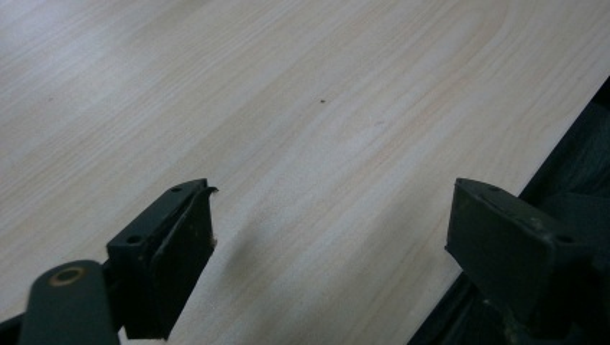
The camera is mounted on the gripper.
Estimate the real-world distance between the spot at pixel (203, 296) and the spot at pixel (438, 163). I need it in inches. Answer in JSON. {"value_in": 4.0}
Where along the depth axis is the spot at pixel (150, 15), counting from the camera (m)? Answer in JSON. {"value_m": 0.170}
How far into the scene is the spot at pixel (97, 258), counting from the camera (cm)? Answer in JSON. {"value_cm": 11.9}
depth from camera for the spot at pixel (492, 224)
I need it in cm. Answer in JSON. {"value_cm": 7.5}
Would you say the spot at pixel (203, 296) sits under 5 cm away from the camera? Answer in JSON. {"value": false}
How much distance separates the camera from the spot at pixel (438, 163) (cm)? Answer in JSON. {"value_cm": 12.5}
